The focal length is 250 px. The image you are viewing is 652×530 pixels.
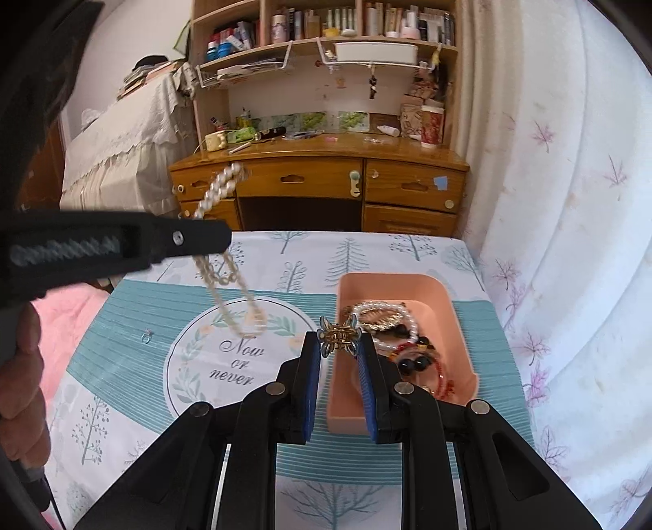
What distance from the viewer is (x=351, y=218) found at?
0.90 metres

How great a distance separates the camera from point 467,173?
698 mm

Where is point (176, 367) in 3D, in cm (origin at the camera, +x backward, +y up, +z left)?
(-24.8, -10.9, 19.6)

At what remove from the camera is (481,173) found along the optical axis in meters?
0.59

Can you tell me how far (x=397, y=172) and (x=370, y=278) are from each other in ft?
1.90

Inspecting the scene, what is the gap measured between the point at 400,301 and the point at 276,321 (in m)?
0.16

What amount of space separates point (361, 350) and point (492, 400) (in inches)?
8.50

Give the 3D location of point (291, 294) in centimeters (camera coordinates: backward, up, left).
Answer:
(-34.5, -2.1, 6.2)

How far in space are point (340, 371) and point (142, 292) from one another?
0.38 metres

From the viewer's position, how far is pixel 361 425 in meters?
0.18

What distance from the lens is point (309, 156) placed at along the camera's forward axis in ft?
2.51

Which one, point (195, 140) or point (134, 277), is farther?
point (195, 140)

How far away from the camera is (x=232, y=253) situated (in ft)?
1.40

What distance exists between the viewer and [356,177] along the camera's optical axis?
0.79 m

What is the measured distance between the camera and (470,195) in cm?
70.3

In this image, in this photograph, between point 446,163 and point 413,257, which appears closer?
point 413,257

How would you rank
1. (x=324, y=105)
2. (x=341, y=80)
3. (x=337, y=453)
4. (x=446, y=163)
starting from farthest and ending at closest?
(x=324, y=105)
(x=341, y=80)
(x=446, y=163)
(x=337, y=453)

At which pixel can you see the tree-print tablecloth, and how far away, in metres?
(387, 253), 0.415 metres
